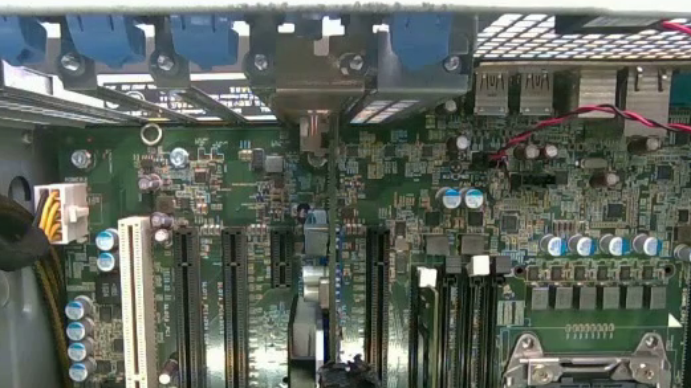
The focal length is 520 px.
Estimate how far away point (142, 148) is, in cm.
22.0
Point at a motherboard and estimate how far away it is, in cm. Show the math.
Pixel: (505, 282)
Edge pixels: (66, 278), (690, 301)
Span in pixels = sqrt((690 - 66)^2 + (301 - 278)^2) = 624 px
Real span ≈ 27.5 cm
Depth = focal length * real span / span in pixels = 520 * 27.5 / 624 = 22.9 cm
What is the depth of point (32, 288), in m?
0.215
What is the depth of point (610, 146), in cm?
22.3
